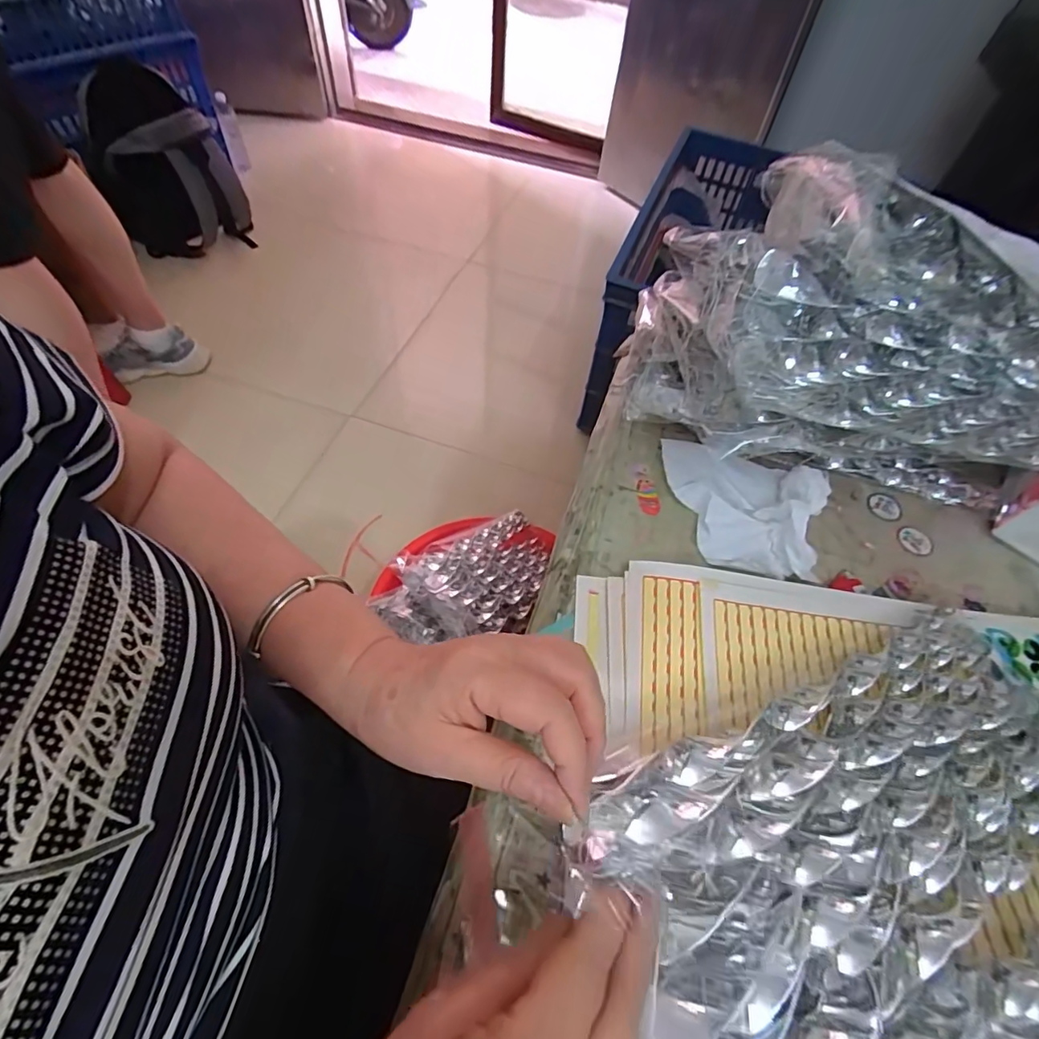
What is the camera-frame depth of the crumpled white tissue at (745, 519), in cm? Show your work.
Opposite edges: (661, 457), (831, 492)
True size parallel to the image plane ≈ 13.3 cm
Size in the image = √((831 − 661)² + (492 − 457)²) = 174 px
Focal length ≈ 510 px
Depth = focal length × true size ÷ size in the image = 510 × 13.3 ÷ 174 = 39.0 cm
